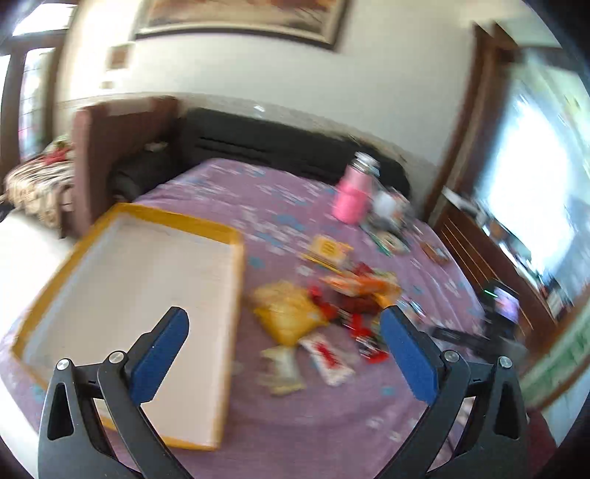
pixel (332, 274) distance from lens: 37.8 cm.
pixel (337, 62) distance from lens: 129.0 cm.
pixel (208, 330) distance from lens: 24.4 cm.
pixel (322, 189) distance from lens: 67.8 cm.
pixel (172, 76) distance from lens: 140.1 cm.
pixel (223, 411) distance from lens: 17.0 cm.
pixel (208, 318) z-depth: 25.7 cm.
